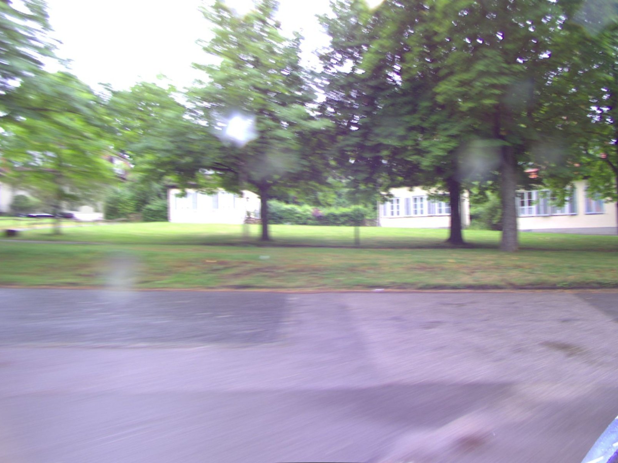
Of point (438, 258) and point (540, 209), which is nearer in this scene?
point (438, 258)

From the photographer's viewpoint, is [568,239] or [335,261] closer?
[335,261]

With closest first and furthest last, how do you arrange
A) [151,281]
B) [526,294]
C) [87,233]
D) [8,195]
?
1. [526,294]
2. [151,281]
3. [87,233]
4. [8,195]

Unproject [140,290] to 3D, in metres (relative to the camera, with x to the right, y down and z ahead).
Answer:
(-4.04, 1.36, 9.38)

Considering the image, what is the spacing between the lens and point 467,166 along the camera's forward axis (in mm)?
17775

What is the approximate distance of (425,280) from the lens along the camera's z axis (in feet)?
33.0

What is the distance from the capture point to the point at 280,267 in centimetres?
1056

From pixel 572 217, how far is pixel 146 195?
126 feet

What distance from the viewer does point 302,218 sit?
36.9m

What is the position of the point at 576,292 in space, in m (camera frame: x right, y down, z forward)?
(6.67, 1.46, 9.35)

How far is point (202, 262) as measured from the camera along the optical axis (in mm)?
10810

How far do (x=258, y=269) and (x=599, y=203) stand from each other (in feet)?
88.3

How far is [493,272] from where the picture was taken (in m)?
10.5

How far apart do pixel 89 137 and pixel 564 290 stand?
18952 mm

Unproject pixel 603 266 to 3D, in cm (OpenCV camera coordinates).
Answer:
(846, 97, 1076)

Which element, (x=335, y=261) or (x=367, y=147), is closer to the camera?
(x=335, y=261)

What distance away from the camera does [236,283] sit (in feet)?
32.8

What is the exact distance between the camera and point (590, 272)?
10.4m

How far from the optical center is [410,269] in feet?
34.7

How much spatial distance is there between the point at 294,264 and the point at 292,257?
0.48 metres

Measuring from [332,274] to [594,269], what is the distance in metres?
7.39

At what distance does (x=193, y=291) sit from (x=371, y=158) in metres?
9.89

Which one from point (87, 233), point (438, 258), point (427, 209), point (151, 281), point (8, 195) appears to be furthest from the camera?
point (8, 195)
